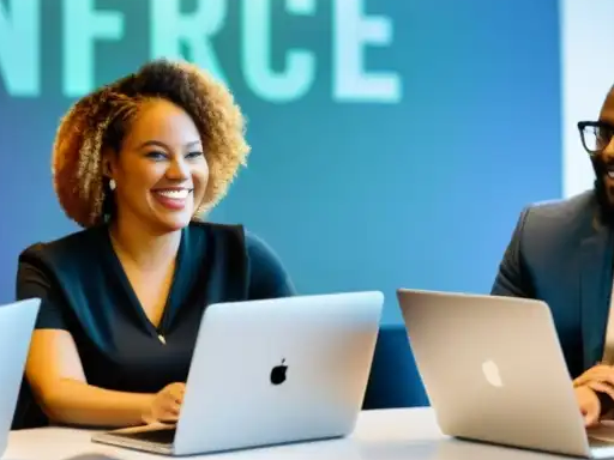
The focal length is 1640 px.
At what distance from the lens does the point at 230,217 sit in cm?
571

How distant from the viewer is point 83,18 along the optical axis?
542cm

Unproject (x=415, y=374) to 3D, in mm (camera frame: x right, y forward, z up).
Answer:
(235, 3604, -314)

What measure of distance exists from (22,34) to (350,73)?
122 cm

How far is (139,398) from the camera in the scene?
10.1 ft

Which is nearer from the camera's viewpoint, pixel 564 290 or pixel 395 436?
pixel 395 436

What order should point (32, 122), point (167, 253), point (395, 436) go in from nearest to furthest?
point (395, 436) → point (167, 253) → point (32, 122)

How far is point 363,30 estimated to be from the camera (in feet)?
19.3

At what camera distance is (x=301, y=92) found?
5.78 metres

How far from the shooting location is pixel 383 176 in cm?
593

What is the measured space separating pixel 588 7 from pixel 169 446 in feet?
12.9

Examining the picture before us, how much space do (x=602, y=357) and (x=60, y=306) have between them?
119 centimetres

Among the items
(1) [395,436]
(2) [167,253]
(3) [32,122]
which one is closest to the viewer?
(1) [395,436]

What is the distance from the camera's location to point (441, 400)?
2.96 meters

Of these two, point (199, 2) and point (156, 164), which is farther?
point (199, 2)

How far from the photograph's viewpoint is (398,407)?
139 inches

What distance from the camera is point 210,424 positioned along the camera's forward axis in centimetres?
274

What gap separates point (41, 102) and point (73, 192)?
1804 mm

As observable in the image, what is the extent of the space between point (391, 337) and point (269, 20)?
92.0 inches

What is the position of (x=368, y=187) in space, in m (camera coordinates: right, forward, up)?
(0.22, 5.91, 0.15)

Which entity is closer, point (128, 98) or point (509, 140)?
point (128, 98)

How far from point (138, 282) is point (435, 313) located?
83cm

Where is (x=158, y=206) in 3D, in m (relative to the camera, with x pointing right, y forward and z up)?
(-0.32, 3.50, 0.05)
